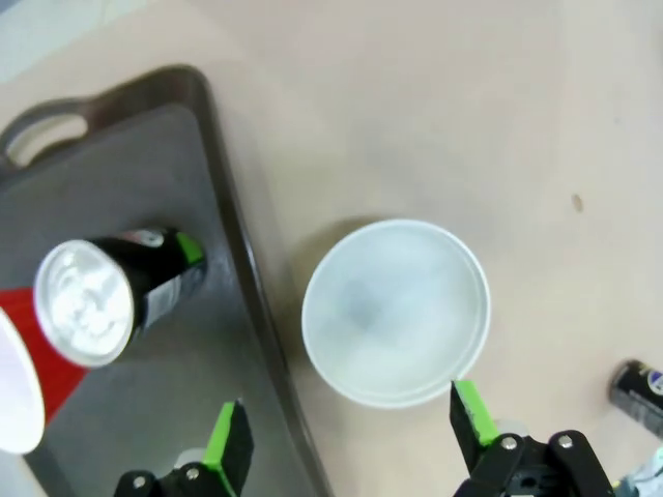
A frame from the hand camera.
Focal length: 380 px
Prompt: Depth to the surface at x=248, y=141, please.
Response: 239 millimeters

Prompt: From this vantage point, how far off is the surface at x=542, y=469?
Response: 83 millimeters

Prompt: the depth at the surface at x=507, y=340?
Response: 266 millimeters

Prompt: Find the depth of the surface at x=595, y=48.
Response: 244 millimeters

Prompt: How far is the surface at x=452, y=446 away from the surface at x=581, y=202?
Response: 229 millimeters

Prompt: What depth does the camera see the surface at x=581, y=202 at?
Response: 258 millimeters

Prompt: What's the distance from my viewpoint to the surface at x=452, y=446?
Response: 275 millimeters

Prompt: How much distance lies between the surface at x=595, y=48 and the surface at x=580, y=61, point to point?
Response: 31 millimeters

